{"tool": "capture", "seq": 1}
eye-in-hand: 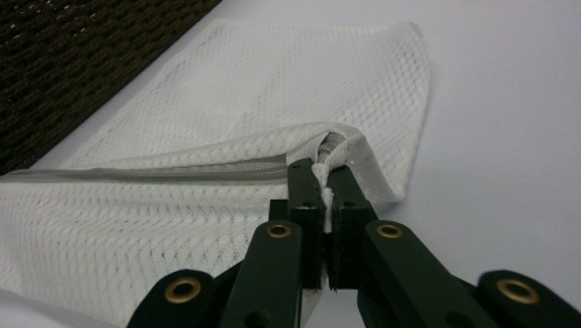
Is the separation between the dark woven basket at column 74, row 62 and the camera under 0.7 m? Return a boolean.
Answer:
true
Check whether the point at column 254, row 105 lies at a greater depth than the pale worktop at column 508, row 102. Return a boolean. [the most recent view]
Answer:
true
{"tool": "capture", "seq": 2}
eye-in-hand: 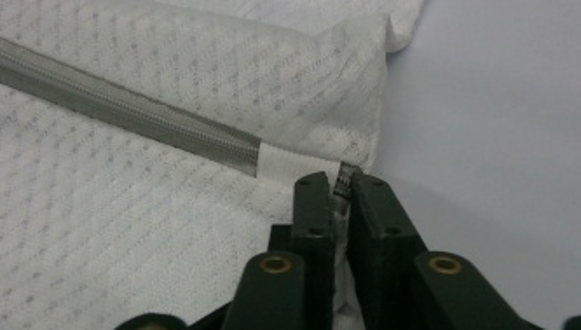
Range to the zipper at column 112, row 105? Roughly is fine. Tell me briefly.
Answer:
The depth is 0.14 m.
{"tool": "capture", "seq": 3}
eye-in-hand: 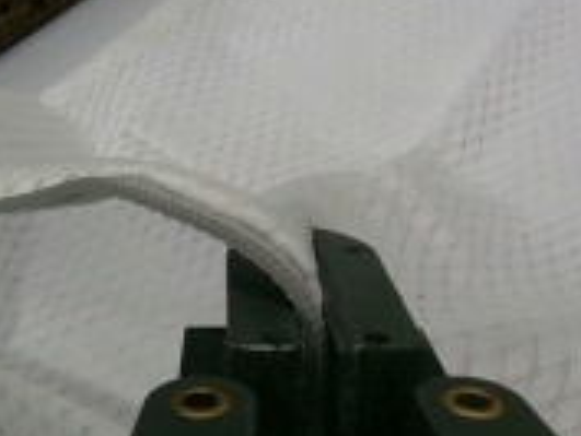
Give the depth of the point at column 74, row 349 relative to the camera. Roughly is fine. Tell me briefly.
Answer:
Its depth is about 0.19 m.
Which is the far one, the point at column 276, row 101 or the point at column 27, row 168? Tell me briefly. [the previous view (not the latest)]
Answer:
The point at column 27, row 168 sits farther back.
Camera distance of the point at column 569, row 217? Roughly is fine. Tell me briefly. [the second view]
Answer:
0.13 m, roughly.
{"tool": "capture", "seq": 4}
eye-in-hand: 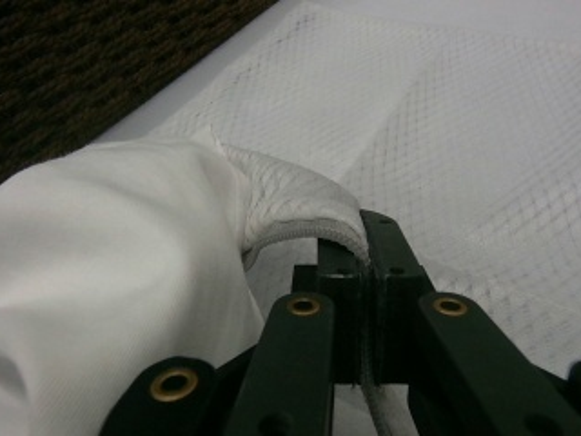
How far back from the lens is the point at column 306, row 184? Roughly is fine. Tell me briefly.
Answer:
It's 0.11 m away.
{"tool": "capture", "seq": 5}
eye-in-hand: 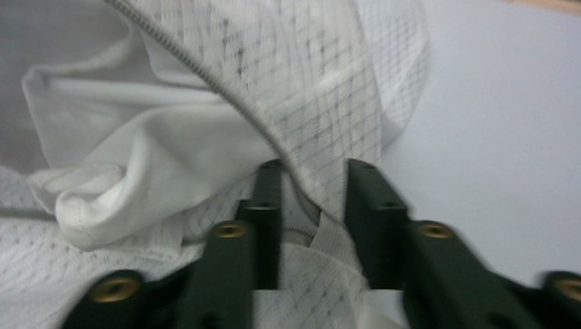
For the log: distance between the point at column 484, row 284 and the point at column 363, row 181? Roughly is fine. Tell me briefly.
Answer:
It comes to 0.04 m.
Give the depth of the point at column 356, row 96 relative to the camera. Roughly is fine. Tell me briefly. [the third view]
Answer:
Roughly 0.25 m from the viewpoint.
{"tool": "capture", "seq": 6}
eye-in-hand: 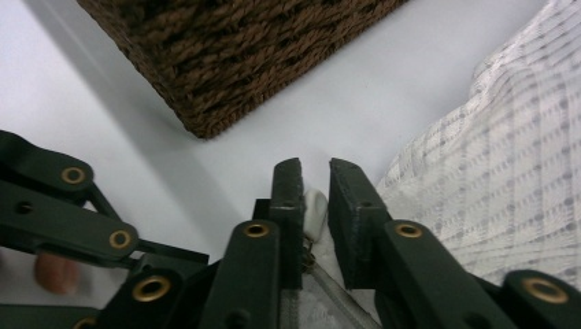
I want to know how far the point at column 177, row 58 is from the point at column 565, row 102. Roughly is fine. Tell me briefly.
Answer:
roughly 0.17 m
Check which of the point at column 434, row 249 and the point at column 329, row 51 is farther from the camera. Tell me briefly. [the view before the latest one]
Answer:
The point at column 329, row 51 is the farther one.
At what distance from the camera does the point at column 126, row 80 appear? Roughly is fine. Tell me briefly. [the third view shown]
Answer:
It's 0.26 m away.
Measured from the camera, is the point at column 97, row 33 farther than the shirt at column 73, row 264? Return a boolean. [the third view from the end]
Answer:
true
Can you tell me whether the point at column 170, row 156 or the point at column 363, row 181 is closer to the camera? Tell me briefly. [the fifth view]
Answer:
The point at column 363, row 181.
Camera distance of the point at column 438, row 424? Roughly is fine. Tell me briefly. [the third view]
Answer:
Its depth is about 0.07 m.
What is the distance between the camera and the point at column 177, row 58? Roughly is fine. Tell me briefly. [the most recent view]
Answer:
I'd say 0.11 m.
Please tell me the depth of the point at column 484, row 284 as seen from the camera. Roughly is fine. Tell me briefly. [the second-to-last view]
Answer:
Depth: 0.06 m.
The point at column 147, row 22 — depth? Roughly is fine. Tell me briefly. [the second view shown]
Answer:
Roughly 0.14 m from the viewpoint.
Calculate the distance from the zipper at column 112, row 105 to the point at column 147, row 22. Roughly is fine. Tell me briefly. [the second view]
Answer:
It's about 0.03 m.
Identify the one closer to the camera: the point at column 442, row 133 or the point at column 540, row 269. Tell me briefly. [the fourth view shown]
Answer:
Should be the point at column 540, row 269.
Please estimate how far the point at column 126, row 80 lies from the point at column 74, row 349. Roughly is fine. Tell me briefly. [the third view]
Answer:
It's about 0.11 m.
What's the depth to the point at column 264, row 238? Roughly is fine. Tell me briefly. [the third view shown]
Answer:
Approximately 0.09 m.
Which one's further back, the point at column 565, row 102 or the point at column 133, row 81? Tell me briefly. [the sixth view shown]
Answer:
The point at column 133, row 81, by depth.
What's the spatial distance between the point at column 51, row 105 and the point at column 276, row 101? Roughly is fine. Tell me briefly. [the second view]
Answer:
Approximately 0.09 m.
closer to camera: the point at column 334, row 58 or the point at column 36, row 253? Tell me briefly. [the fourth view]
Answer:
The nearer one is the point at column 36, row 253.
